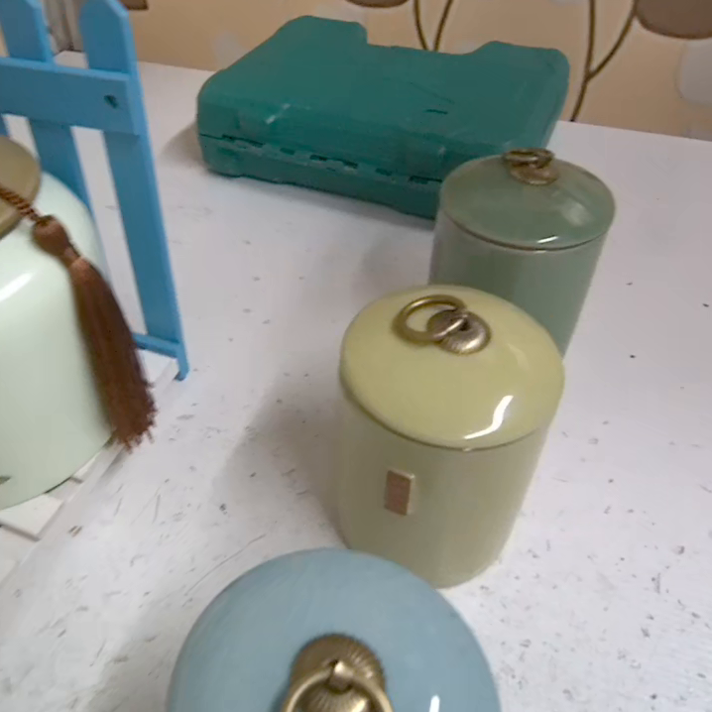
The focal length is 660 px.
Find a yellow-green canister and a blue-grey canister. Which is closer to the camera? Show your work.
Yellow-green canister: pixel (449, 361), depth ~ 22.4 cm
Blue-grey canister: pixel (330, 688), depth ~ 14.7 cm
Depths: 14.7 < 22.4
Closer: blue-grey canister
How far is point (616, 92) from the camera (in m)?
0.60
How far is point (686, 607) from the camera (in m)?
0.27
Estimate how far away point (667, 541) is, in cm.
28.5
